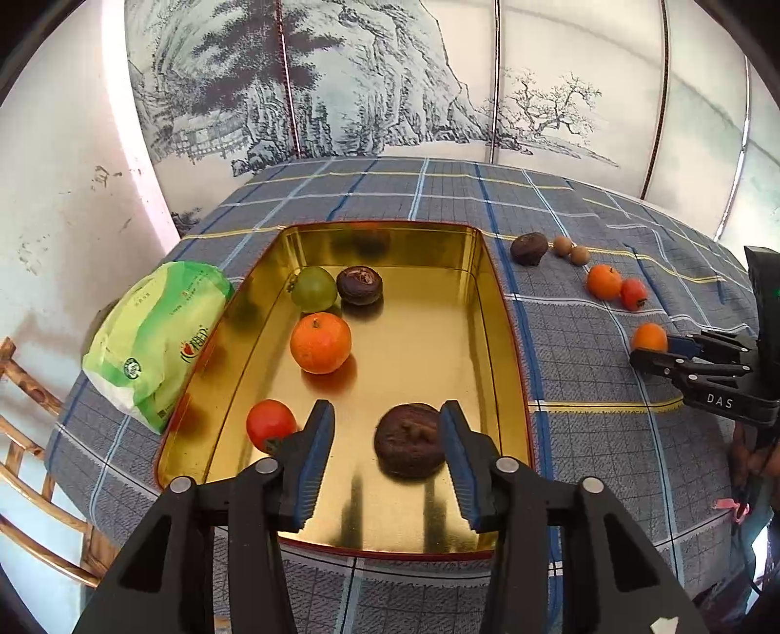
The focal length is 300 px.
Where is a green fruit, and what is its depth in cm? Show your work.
Pixel: (314, 288)
Edges: (290, 293), (336, 285)
Size in pixels = √((336 - 290)² + (293 - 285)²) = 47 px
Actual size ≈ 3.7 cm
Distance = focal length × actual size / size in pixels = 300 × 3.7 / 47 = 23.6 cm
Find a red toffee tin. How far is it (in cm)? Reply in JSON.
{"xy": [497, 312], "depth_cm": 18.4}
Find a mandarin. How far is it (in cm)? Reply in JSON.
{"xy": [320, 342], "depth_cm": 18.2}
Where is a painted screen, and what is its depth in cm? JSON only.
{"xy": [390, 72], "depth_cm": 49.7}
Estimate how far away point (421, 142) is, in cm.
63.1
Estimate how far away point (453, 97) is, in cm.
53.8
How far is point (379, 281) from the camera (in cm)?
24.3
